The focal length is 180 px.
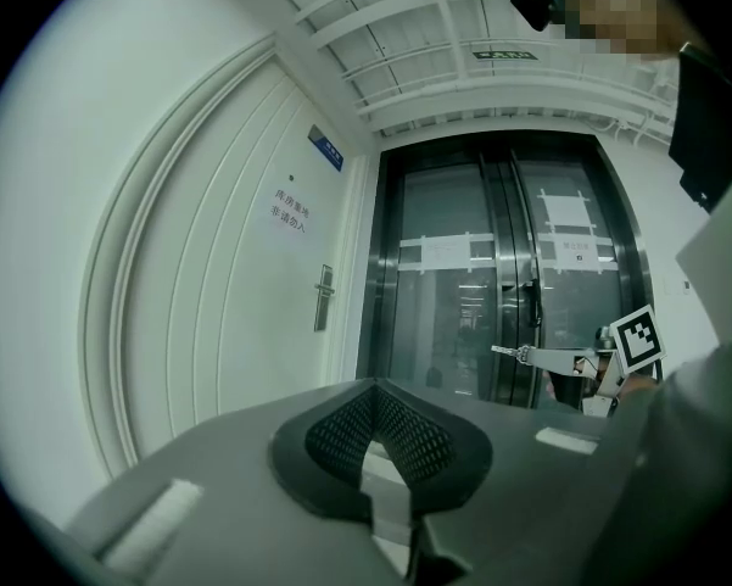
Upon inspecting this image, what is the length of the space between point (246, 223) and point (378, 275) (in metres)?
0.86

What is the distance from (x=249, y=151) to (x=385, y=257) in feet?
3.30

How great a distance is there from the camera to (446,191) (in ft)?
3.96

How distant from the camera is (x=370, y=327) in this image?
45.72 inches

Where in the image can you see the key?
[510, 351]

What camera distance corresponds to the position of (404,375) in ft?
3.67

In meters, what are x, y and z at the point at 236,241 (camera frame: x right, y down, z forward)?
(-0.427, -0.167, 0.528)

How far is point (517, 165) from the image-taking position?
35.75 inches

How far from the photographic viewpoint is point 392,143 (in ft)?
4.59

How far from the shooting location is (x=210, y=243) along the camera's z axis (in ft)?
1.48

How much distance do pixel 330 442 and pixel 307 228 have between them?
0.85 m

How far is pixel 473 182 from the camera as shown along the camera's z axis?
3.671ft

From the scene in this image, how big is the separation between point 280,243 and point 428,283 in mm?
895

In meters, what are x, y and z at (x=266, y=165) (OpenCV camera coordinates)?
(-0.389, -0.491, 0.575)

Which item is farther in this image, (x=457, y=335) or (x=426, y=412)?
(x=457, y=335)

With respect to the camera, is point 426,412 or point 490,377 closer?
point 426,412

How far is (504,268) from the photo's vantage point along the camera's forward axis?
91.0 cm

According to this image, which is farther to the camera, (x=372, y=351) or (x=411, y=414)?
(x=372, y=351)
